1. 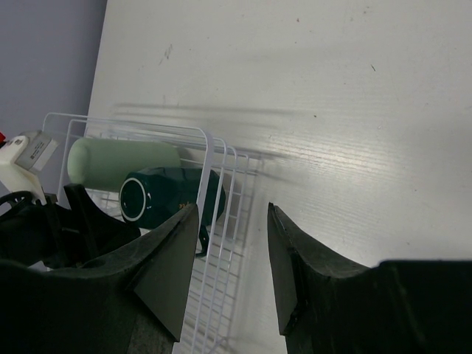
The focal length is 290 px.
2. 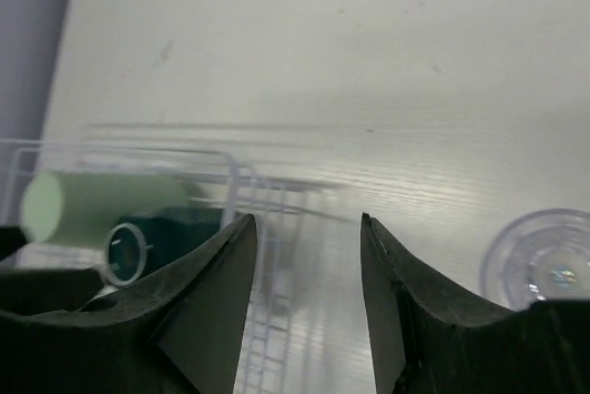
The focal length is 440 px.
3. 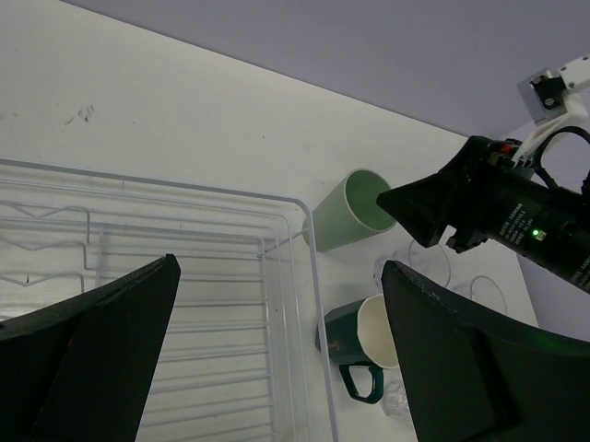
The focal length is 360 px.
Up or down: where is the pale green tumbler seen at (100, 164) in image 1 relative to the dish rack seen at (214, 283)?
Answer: up
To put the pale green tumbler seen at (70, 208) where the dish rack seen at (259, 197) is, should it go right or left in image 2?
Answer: right
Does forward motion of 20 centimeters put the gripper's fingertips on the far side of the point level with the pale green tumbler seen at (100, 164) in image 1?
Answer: yes
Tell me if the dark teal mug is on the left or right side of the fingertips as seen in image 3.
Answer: right
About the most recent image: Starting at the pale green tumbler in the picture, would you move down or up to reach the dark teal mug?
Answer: down
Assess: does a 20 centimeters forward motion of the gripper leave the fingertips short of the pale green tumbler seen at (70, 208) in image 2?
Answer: no
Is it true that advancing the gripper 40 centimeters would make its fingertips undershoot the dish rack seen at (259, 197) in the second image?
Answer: no
